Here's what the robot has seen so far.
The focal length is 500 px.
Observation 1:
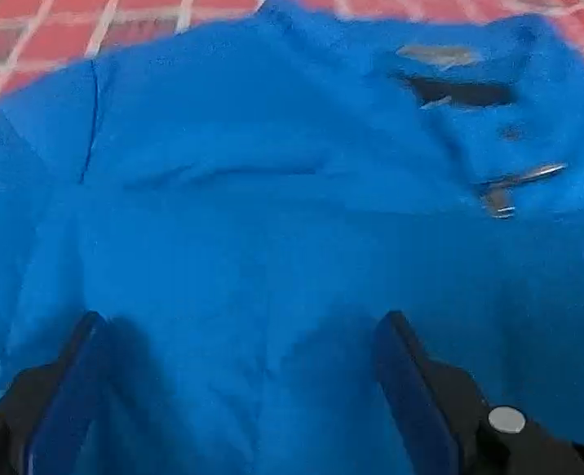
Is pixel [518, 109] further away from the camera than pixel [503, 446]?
Yes
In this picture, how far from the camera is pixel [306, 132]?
18.8cm
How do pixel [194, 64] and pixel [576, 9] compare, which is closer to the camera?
Pixel [194, 64]
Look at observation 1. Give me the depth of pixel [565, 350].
14.9cm
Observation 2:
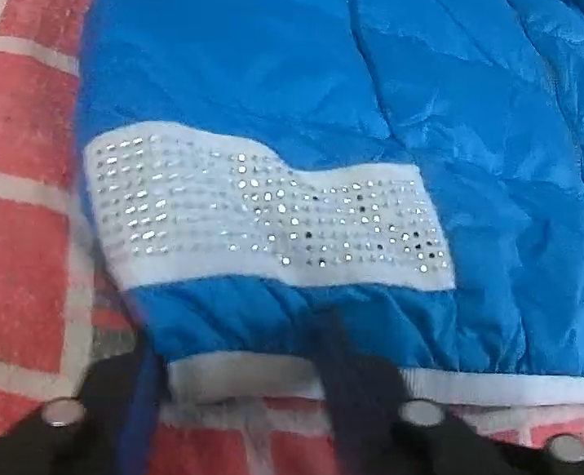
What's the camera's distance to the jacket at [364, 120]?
15.4cm
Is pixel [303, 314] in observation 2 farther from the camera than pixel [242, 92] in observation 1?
No
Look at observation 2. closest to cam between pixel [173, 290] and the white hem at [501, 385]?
Pixel [173, 290]
